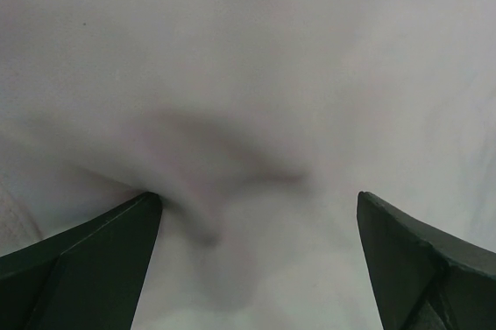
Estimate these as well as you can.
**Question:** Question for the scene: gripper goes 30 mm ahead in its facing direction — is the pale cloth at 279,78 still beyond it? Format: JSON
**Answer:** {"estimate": true}

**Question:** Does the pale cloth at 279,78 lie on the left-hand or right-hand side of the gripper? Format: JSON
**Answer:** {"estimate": "right"}

